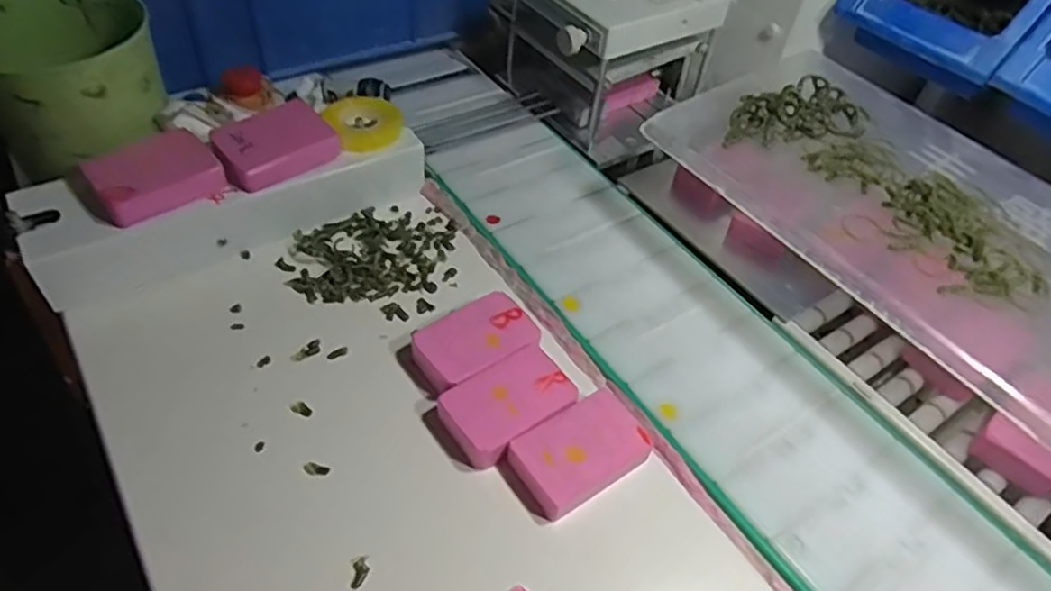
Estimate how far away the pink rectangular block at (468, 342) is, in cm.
42.0
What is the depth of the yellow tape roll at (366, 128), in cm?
50.3
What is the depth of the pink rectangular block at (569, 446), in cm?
37.3
